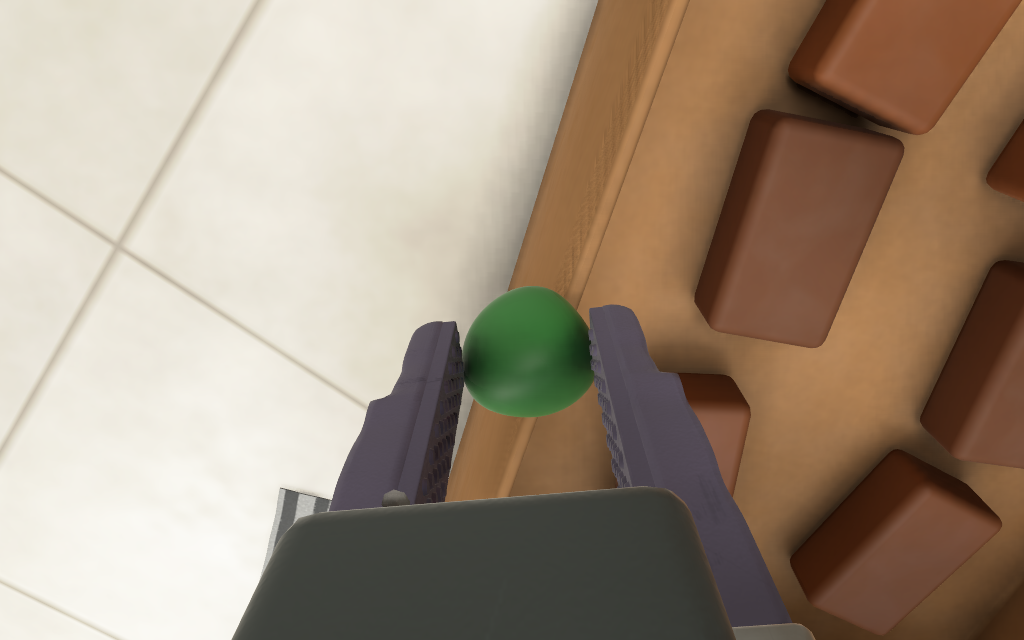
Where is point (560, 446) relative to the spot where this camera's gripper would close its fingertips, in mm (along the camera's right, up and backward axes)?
(33, -89, -324)

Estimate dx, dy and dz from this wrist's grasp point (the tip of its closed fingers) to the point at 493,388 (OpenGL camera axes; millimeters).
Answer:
(-8, -11, 7)

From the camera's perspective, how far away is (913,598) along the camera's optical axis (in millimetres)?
482

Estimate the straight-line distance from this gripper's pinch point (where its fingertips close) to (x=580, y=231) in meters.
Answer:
0.07

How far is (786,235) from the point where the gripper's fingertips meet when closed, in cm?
26.0

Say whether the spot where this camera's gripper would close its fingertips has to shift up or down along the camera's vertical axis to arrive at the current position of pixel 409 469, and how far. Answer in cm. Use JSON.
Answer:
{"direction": "down", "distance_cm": 1.9}

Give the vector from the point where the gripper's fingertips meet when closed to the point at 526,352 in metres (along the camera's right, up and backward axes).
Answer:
(0.000, -0.002, 0.010)

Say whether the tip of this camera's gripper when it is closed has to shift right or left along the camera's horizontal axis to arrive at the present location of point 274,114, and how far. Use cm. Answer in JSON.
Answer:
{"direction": "left", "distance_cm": 15.0}

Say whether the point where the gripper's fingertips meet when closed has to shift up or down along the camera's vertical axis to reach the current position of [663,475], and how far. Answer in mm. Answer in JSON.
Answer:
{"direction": "down", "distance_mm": 18}

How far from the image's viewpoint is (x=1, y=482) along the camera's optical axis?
525 millimetres

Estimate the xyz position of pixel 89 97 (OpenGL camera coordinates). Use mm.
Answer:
(-260, 137, -403)

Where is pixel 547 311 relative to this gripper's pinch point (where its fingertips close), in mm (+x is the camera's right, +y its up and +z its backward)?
(5, 8, 4)

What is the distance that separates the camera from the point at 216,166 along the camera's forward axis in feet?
1.37

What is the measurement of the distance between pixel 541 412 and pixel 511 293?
0.03 m

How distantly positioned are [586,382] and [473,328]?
3.3cm

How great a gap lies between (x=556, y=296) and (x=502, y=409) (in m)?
0.03

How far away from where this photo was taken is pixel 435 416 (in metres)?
0.12

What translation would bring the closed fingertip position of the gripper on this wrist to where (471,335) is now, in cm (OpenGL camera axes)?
(-1.4, 0.2, -0.2)

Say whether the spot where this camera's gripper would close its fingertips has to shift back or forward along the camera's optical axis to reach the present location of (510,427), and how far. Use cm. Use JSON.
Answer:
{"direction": "forward", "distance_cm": 9.0}

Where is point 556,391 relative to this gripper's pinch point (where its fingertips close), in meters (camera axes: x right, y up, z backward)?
(0.008, -0.012, 0.005)
